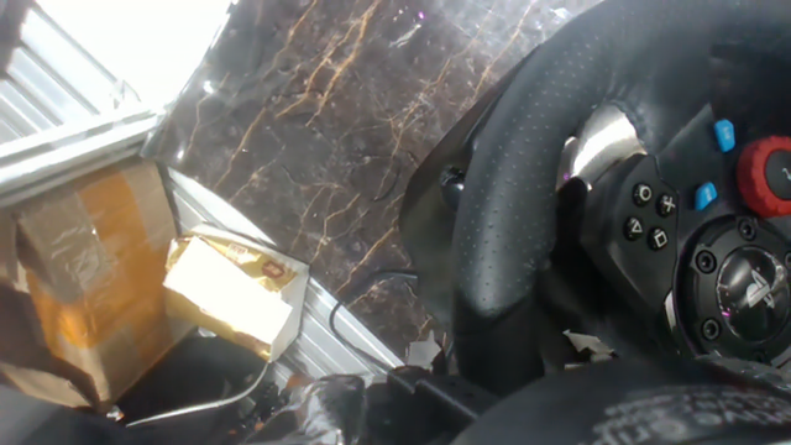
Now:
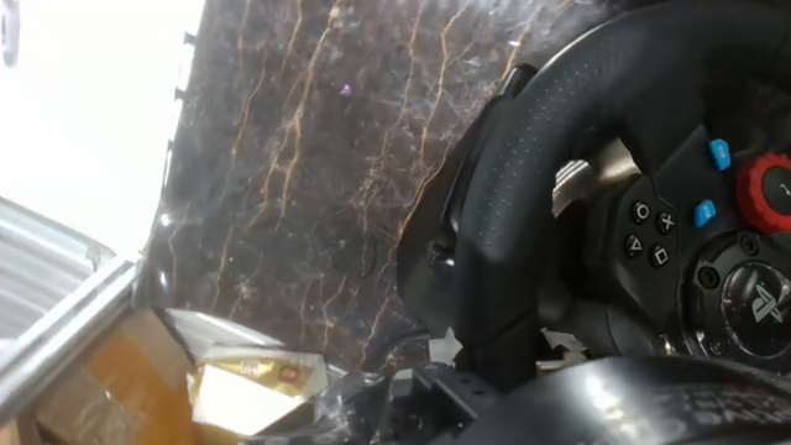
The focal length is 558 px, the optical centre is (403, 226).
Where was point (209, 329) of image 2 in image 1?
[205, 205]
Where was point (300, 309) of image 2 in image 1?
[303, 213]
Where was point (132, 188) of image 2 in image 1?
[179, 39]
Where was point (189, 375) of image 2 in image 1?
[174, 241]
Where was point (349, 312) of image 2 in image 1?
[349, 231]
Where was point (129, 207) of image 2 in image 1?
[169, 57]
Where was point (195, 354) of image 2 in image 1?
[183, 226]
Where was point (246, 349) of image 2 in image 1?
[236, 236]
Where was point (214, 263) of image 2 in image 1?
[234, 141]
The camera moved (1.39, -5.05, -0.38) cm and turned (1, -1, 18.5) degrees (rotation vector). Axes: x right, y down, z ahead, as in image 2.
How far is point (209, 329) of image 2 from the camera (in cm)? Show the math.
In image 1: (205, 205)
Lens distortion: small
With the camera's turn undone = (205, 205) rotated by (-1, 1, -18.5) degrees = (221, 277)
Parallax in y = 277 - 329 = -52 px
Pixels from centre = 277 - 226 = 51 px
Depth = (focal length * move down - pixels from centre * move ahead) / parallax = (558 * (-5.05) - 51 * (-0.38)) / (-52) = (-2817.9 - (-19.38)) / (-52) = -2798.52 / (-52) = 53.8 cm
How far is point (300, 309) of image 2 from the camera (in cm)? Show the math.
In image 1: (303, 213)
Lens distortion: small
With the camera's turn undone = (303, 213) rotated by (-1, 1, -18.5) degrees = (315, 253)
Parallax in y = 253 - 309 = -56 px
Pixels from centre = 253 - 226 = 27 px
Depth = (focal length * move down - pixels from centre * move ahead) / parallax = (558 * (-5.05) - 27 * (-0.38)) / (-56) = (-2817.9 - (-10.26)) / (-56) = -2807.64 / (-56) = 50.1 cm
